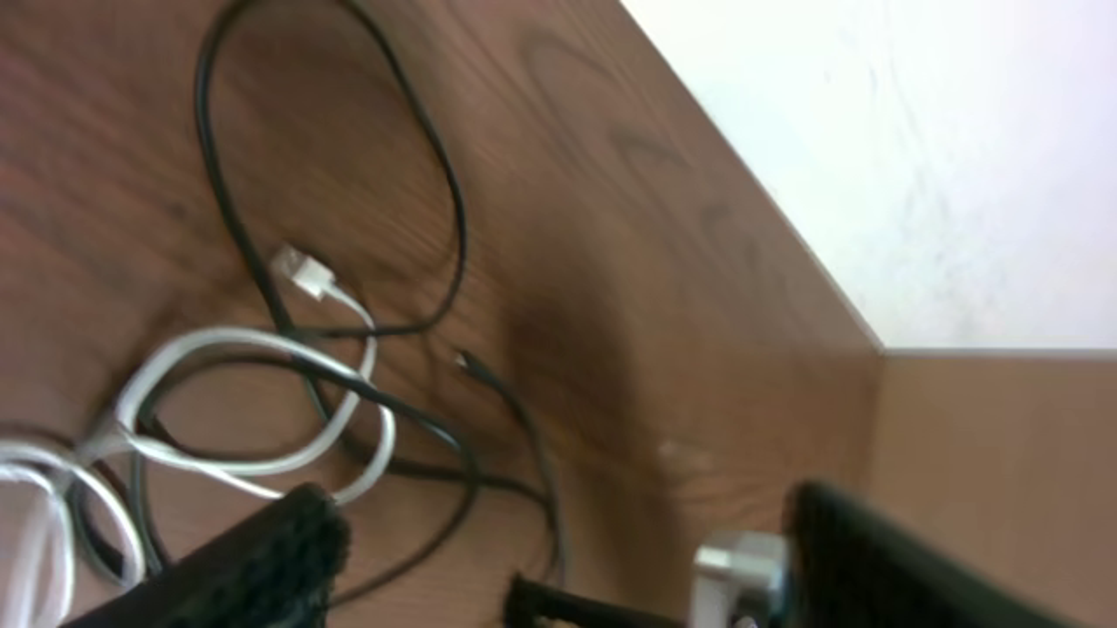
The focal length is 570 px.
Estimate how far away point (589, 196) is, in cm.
41.2
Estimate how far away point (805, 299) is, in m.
0.685
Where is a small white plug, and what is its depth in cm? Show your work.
Position in the image: (308, 273)
Endpoints: (280, 253), (328, 288)
Size in the image = sqrt((328 - 280)^2 + (288 - 253)^2) = 59 px
Real size: about 2.6 cm
Distance = focal length * real size / size in the image = 570 * 2.6 / 59 = 25.1 cm
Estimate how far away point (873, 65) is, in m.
0.440
